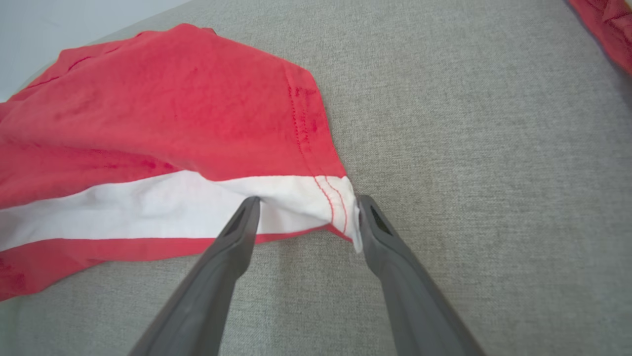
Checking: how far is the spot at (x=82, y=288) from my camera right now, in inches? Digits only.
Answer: 6.8
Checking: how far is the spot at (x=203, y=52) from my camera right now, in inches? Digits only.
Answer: 5.3
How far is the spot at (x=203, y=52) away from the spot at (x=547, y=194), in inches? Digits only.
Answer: 7.4
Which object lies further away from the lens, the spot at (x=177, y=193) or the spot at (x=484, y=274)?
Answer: spot at (x=177, y=193)
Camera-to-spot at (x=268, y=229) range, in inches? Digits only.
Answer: 4.9
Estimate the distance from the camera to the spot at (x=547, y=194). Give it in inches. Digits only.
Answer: 4.2
